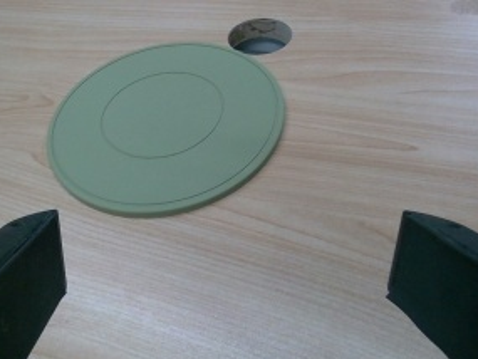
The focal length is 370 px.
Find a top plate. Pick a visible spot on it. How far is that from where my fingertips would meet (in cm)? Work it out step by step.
Where the fingertips would meet: pixel (222, 222), depth ≈ 11.2 cm
Top plate: pixel (166, 130), depth ≈ 24.0 cm
Forward = object depth − fingertip depth = 24.0 − 11.2 = 12.8 cm
Right of the fingertips ≈ -2.7 cm
Down from the fingertips ≈ -5.3 cm
Distance = √(forward² + right² + down²) = √(12.8² + (-2.7)² + (-5.3)²) = 14.1 cm
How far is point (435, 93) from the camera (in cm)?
22.7
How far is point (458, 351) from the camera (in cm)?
7.3
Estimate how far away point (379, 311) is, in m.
0.16
